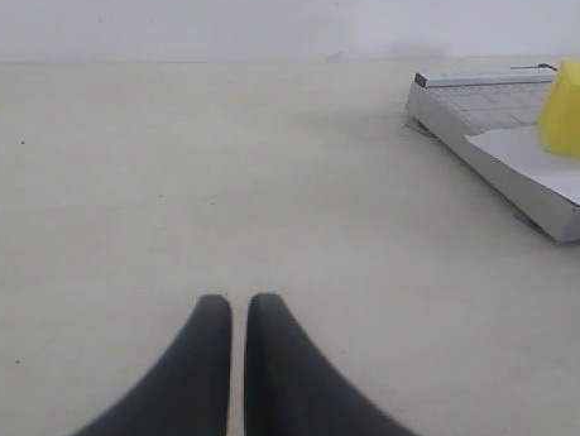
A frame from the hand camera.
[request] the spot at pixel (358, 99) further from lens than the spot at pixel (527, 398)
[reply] Yep
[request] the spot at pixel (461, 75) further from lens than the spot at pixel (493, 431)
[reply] Yep
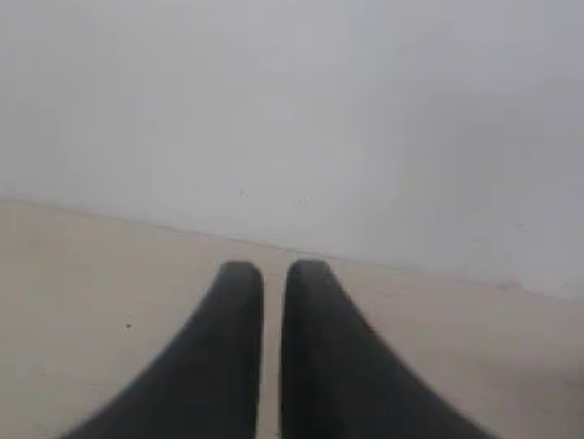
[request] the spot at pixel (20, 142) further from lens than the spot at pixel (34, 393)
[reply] Yep
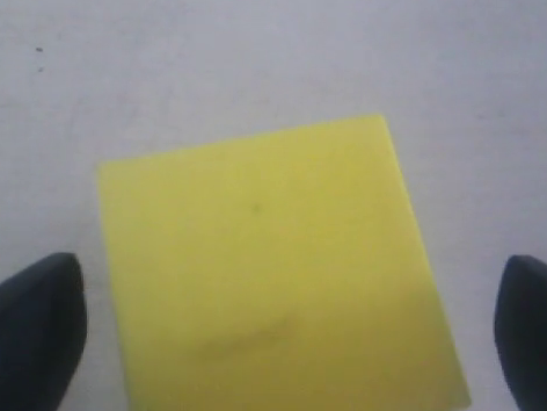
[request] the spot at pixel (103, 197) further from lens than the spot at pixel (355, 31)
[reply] Nope
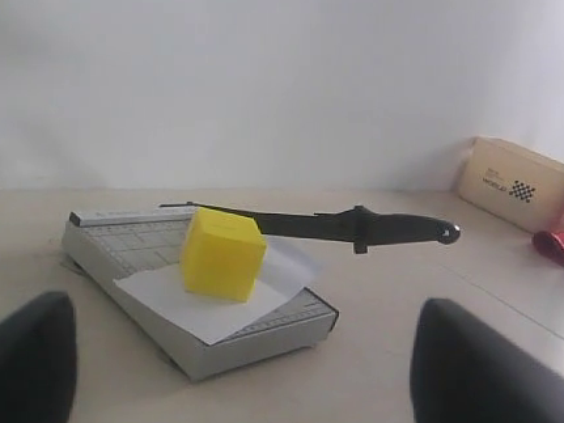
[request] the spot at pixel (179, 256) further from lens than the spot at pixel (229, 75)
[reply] Nope
